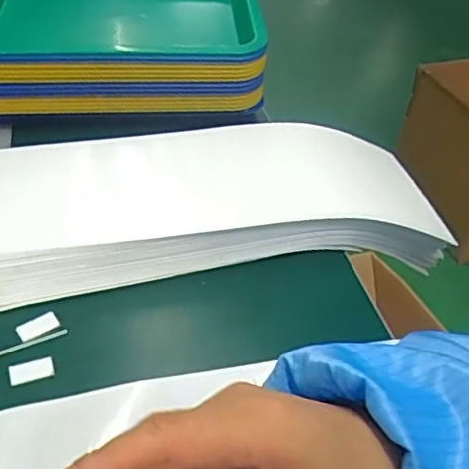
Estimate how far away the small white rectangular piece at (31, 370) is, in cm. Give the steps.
Opposite edges: (8, 377), (53, 366)
Physical size ~ 3.3 cm
Size in the image = sqrt((53 - 8)**2 + (377 - 366)**2) = 46 px
Focal length ~ 590 px
Distance from the camera = focal length * physical size / size in the image = 590 * 3.3 / 46 = 42.3 cm
